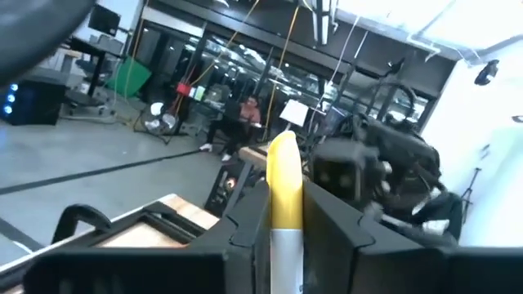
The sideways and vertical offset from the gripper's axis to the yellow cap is 2 mm to the left and 16 mm up.
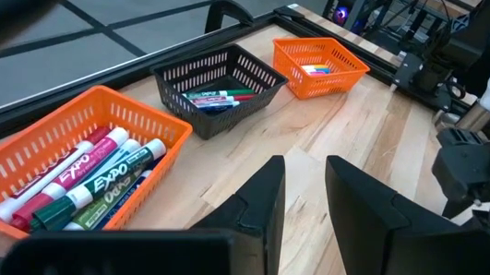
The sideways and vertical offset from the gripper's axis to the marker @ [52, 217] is 184 mm to the left and 92 mm down.
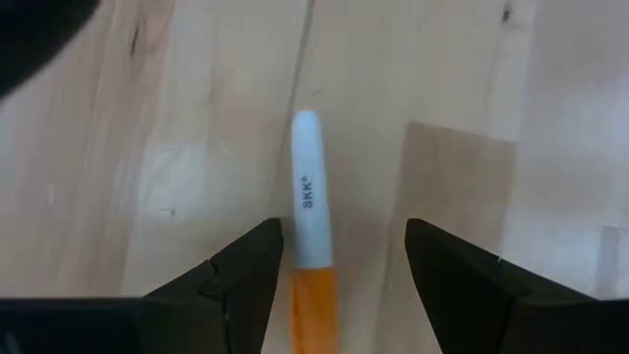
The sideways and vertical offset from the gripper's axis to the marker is 11 mm to the left and 14 mm down.
